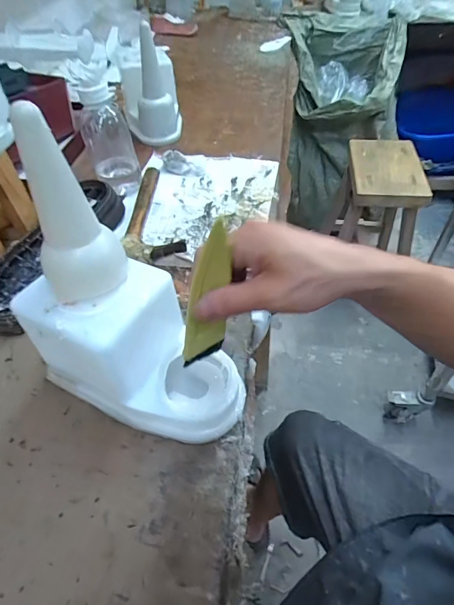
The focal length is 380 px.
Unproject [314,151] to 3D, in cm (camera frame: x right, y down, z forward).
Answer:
(32.3, -55.5, 140.6)

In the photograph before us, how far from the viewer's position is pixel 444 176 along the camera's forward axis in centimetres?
165.1

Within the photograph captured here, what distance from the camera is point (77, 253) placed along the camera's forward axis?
0.30m

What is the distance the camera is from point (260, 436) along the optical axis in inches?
42.30

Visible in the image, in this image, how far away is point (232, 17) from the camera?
4.628 feet

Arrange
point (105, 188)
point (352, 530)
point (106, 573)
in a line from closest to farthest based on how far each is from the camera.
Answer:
1. point (106, 573)
2. point (352, 530)
3. point (105, 188)

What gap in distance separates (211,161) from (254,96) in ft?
1.12

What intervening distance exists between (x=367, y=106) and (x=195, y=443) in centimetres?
125.8

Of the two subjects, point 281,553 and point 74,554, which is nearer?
point 74,554

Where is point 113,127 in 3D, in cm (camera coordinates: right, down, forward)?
(-17.1, -26.3, 57.3)

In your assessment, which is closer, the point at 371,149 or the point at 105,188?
the point at 105,188

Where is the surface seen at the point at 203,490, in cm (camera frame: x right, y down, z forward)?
(-2.0, 16.1, 32.7)

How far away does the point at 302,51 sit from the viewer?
1280 mm

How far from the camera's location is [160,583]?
286 mm

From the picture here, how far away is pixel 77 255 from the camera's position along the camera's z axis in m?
0.30

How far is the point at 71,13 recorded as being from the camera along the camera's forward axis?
1015mm

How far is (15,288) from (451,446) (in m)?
1.12

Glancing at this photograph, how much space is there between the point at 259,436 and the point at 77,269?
888 mm

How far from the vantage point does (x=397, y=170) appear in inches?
42.65

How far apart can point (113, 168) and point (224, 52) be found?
29.32 inches

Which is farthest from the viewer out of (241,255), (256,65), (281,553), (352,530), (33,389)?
(256,65)

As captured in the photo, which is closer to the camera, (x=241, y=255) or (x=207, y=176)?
(x=241, y=255)

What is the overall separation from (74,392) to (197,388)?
0.13 m
